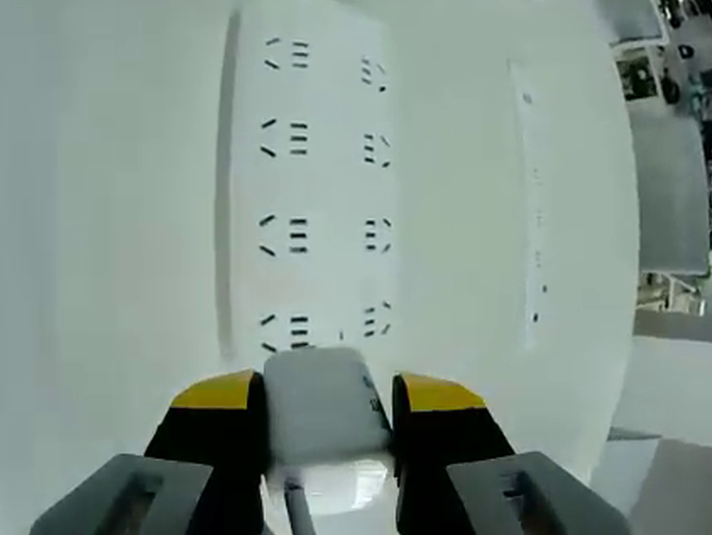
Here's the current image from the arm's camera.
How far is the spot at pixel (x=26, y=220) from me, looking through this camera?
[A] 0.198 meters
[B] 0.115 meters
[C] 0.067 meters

B

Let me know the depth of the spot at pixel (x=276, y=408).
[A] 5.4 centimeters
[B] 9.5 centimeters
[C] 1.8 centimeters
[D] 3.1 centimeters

B

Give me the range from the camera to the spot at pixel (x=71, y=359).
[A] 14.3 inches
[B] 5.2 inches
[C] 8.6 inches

B

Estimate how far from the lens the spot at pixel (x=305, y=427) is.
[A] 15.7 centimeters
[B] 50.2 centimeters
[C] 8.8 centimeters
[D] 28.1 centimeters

C

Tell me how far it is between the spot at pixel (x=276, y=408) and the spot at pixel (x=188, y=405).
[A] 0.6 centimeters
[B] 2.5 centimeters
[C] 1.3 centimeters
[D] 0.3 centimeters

B

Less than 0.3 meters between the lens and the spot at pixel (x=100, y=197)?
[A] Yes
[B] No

A

